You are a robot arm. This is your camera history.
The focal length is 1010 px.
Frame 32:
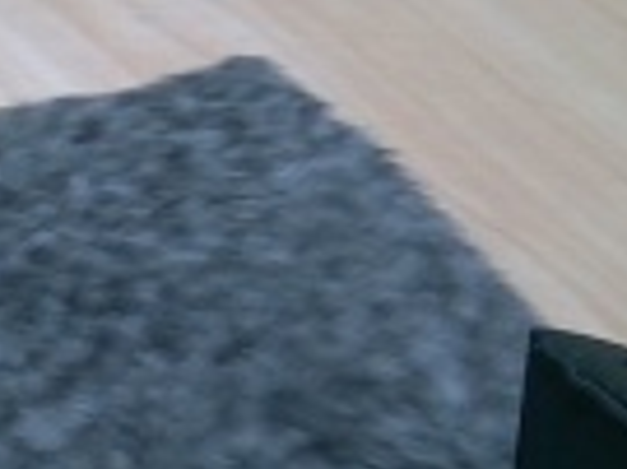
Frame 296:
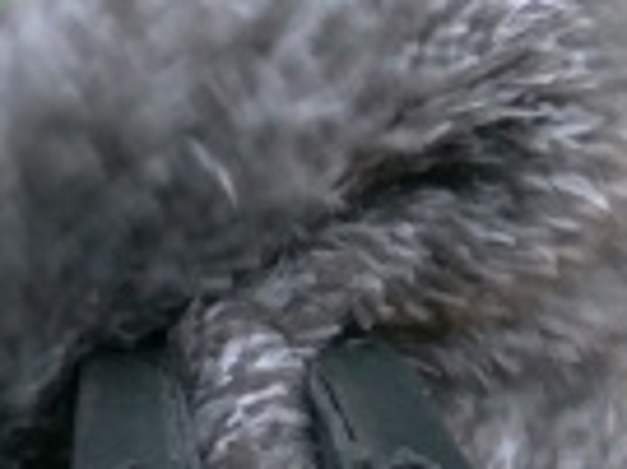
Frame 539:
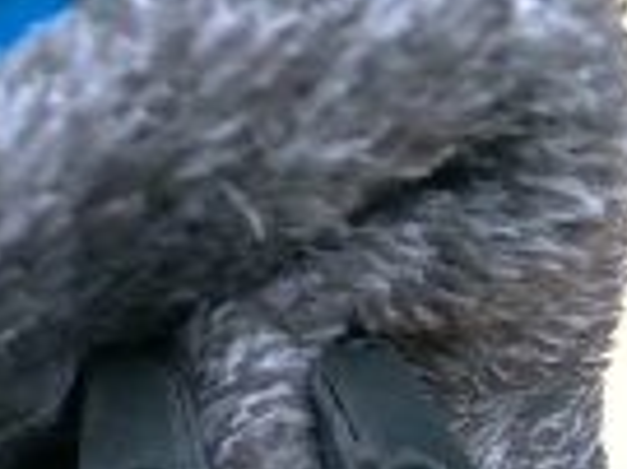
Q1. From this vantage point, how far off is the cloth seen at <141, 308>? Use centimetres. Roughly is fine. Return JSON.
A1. {"value_cm": 9}

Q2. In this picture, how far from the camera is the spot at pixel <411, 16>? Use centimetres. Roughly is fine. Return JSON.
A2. {"value_cm": 9}

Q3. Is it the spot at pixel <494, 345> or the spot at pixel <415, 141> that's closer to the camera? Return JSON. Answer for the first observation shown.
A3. {"value": "spot at pixel <494, 345>"}

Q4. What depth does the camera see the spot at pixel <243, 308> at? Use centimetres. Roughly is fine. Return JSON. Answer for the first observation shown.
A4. {"value_cm": 17}

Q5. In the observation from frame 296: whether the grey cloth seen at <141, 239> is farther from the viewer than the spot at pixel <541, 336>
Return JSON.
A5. {"value": false}

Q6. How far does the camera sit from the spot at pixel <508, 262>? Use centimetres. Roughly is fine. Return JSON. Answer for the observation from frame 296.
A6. {"value_cm": 11}

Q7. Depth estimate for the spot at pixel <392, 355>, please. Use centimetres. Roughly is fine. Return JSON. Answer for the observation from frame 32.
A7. {"value_cm": 17}

